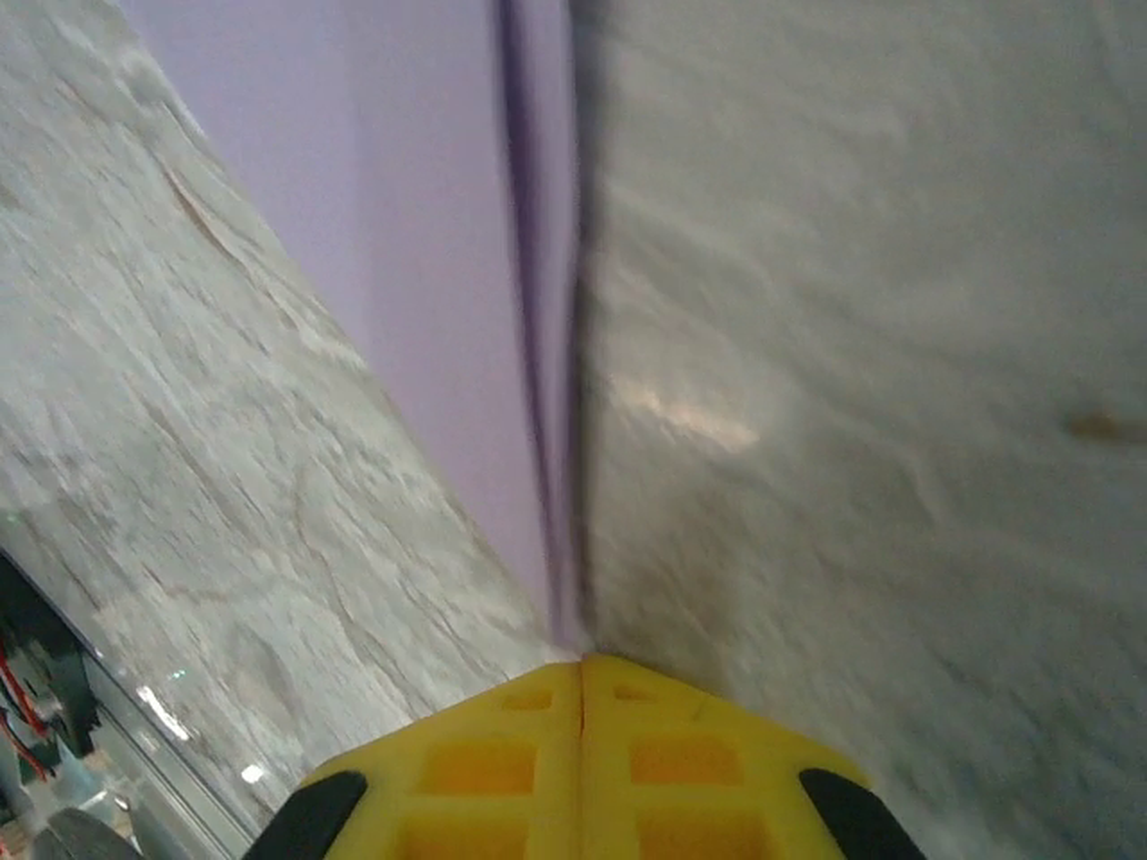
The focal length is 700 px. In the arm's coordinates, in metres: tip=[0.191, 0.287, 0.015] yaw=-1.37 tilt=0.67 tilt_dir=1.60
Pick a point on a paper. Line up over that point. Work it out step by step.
Paper: pixel (431, 235)
Going straight down, the gripper lands at: (592, 687)
Gap right in the image ≈ -0.022 m
Gap up in the image ≈ 0.059 m
Image right, in the arm's axes = (cos(yaw), sin(yaw)) = (cos(-1.37), sin(-1.37)) = (0.199, -0.980)
Image up, in the arm's axes = (-sin(yaw), cos(yaw)) = (0.980, 0.199)
Move = gap right * image right + gap up * image up = -0.022 * (0.199, -0.980) + 0.059 * (0.980, 0.199) = (0.053, 0.033) m
Goal = tip + move = (0.191, 0.287) + (0.053, 0.033) = (0.244, 0.320) m
Length of the move = sqrt(0.053^2 + 0.033^2) = 0.062 m
Already lined up (within 0.02 m)? 0.062 >= 0.02, so no
